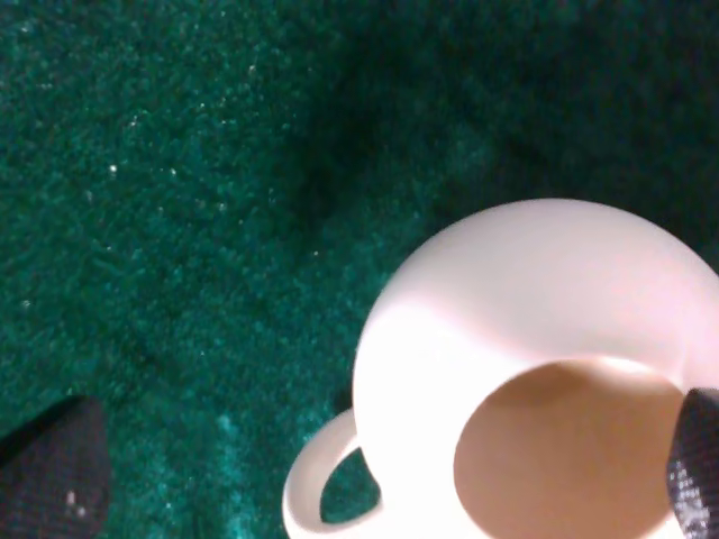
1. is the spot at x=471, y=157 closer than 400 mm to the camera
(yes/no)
yes
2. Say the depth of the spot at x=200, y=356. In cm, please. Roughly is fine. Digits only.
18
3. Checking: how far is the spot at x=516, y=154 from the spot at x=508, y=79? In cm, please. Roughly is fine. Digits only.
2
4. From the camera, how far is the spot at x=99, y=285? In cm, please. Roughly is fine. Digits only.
18
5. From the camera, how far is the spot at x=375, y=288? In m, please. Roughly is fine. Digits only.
0.18
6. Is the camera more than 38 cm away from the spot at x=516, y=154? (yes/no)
no
